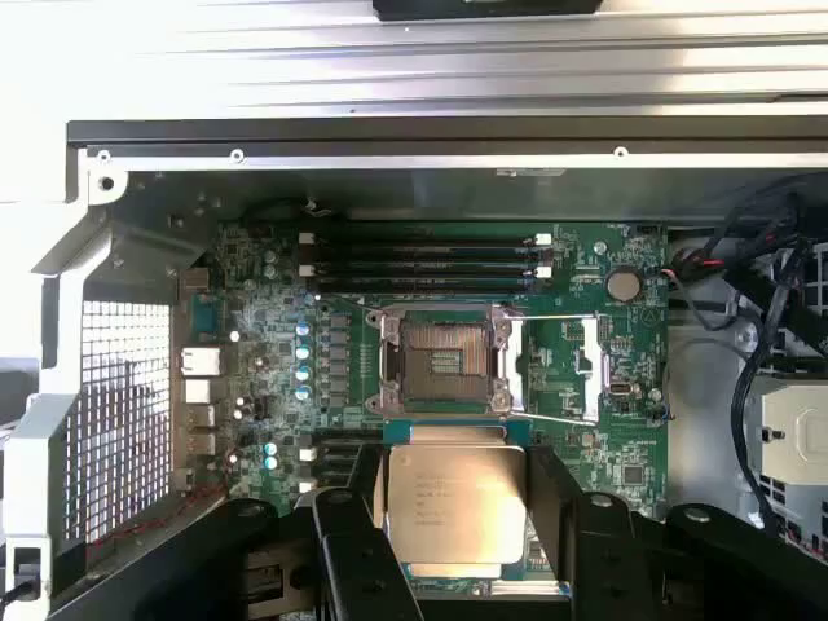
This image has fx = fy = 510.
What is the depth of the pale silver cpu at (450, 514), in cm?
13.3
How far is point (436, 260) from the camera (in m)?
0.329
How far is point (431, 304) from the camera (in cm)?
32.9
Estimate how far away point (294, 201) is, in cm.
29.4
